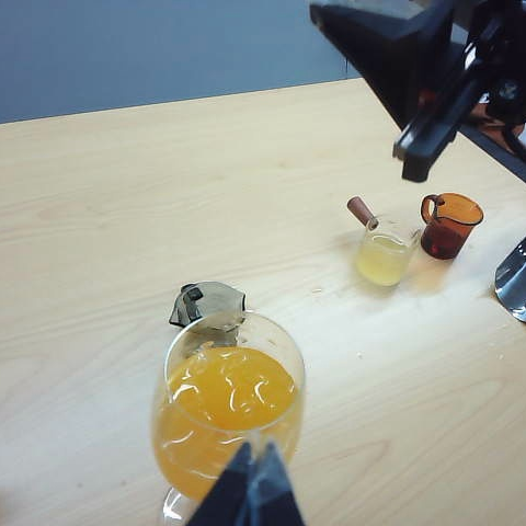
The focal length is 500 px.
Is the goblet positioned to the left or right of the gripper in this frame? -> For the goblet, it's left.
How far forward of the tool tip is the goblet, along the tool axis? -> The goblet is 141 mm ahead.
